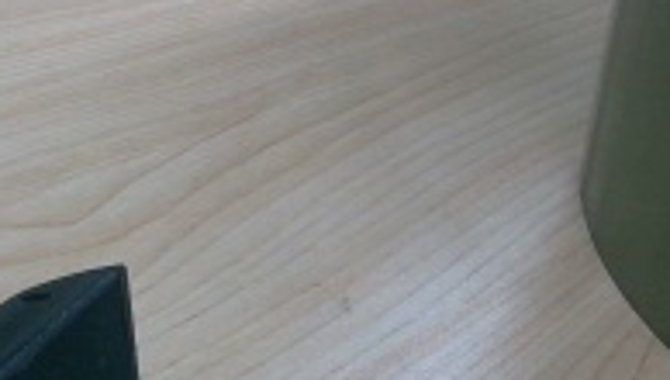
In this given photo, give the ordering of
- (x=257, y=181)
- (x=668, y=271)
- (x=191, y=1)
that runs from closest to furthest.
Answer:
(x=668, y=271) < (x=257, y=181) < (x=191, y=1)

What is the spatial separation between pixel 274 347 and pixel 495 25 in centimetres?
15.5

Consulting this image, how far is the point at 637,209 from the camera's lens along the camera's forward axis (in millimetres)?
153

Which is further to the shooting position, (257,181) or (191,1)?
(191,1)

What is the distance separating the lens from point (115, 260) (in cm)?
17.0

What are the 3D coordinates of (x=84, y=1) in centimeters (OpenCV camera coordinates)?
(-8.0, -6.0, 26.1)

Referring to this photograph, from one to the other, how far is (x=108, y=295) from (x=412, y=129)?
0.137 m

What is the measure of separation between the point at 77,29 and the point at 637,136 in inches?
6.86

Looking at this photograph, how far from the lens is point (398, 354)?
15.1 cm

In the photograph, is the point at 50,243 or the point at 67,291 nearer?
the point at 67,291

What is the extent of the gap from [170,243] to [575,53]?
0.150 metres

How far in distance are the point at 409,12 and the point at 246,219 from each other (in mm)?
117

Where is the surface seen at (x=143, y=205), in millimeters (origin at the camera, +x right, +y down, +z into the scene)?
(-45, 4, 184)

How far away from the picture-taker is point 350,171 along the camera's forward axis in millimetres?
197

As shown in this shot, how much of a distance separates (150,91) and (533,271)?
0.119 metres

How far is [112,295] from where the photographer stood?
0.087 m

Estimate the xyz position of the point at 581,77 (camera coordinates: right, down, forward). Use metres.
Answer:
(0.079, -0.036, 0.236)

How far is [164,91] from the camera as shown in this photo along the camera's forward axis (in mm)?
221

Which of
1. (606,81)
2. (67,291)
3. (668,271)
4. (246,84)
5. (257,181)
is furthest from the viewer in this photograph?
(246,84)

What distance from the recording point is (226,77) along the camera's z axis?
22.9cm

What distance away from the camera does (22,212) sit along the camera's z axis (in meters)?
0.181

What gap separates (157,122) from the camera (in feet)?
0.688
